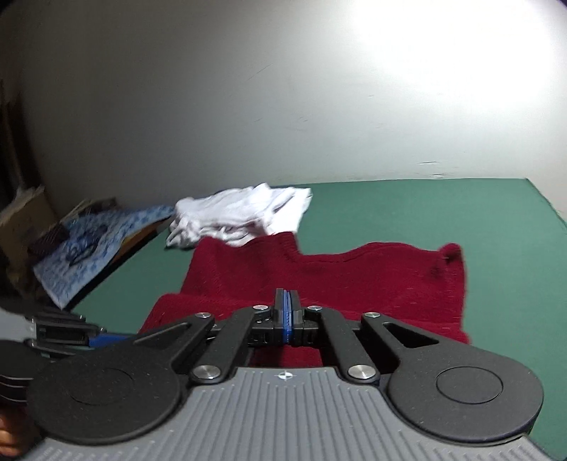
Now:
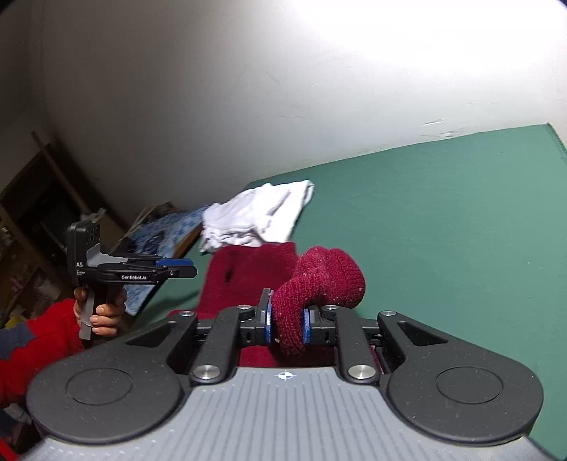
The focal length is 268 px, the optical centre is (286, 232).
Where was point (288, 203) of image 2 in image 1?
[290, 205]
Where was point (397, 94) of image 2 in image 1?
[404, 130]
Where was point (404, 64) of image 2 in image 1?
[419, 106]
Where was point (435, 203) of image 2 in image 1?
[447, 223]
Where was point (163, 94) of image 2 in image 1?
[159, 72]
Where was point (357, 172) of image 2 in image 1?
[355, 193]
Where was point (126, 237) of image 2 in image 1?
[60, 223]
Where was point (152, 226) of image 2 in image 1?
[90, 219]
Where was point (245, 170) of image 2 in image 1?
[219, 175]
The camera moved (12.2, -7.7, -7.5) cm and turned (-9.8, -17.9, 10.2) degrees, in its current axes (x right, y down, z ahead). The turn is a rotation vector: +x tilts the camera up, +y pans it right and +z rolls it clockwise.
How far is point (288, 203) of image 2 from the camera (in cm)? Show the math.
Same point in image 1: (290, 205)
Lens distortion: small
Corrected for the turn = (290, 205) rotated by (9.8, 17.9, -10.2) degrees = (369, 146)
Parallax in x = 369 - 288 = 81 px
Pixels from centre = 369 - 286 = 83 px
Depth = (focal length × move right - pixels from centre × move ahead) / parallax = (268 × 12.2 - 83 × (-7.5)) / 81 = (3269.6 - (-622.5)) / 81 = 3892.1 / 81 = 48.1 cm
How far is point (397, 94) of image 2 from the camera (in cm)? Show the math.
Same point in image 1: (404, 130)
Lens distortion: too large to triangulate
Depth by eye ≈ 43.0 cm
